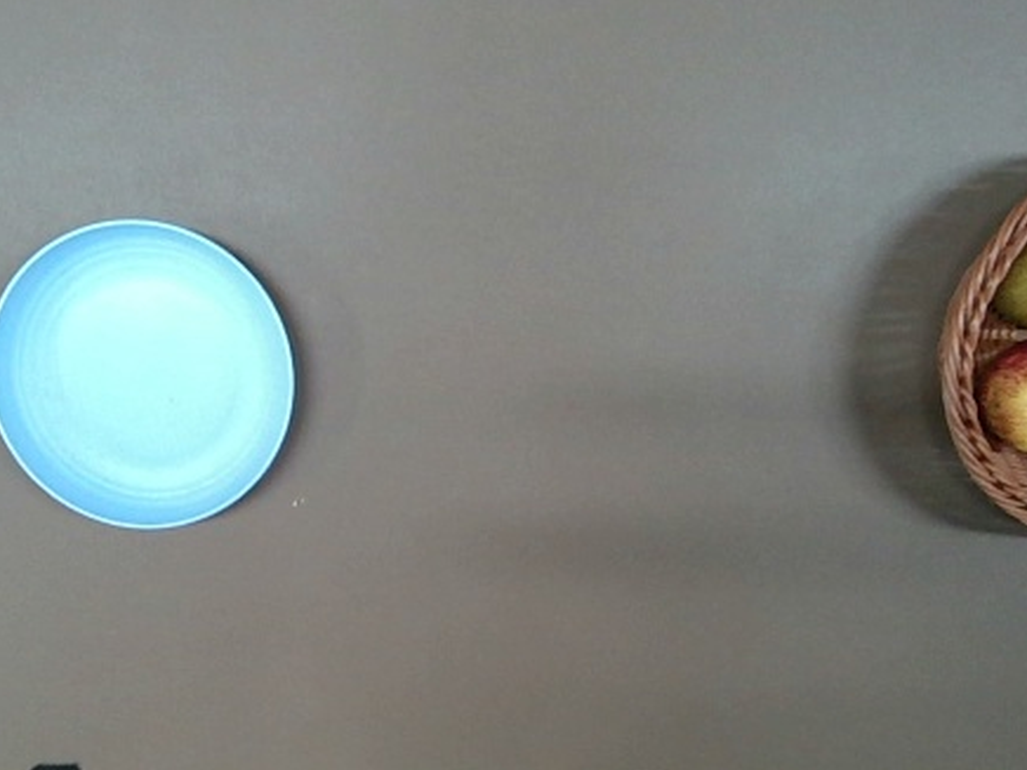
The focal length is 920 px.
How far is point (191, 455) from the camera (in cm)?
61.5
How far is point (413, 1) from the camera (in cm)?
56.0
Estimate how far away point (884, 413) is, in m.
0.62
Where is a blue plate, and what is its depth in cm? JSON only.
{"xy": [137, 359], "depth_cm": 60.3}
